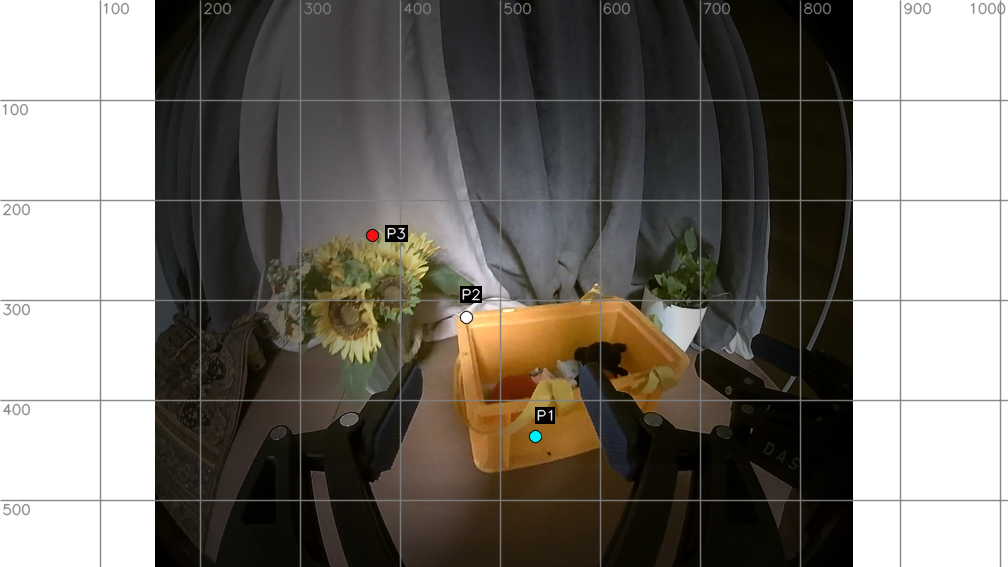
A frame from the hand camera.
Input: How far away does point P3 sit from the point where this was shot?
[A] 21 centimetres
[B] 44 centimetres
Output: [B]
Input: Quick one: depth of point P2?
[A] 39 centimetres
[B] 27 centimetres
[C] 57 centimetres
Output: [A]
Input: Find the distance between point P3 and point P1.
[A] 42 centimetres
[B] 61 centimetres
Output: [A]
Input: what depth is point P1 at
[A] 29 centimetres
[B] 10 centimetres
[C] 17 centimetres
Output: [A]
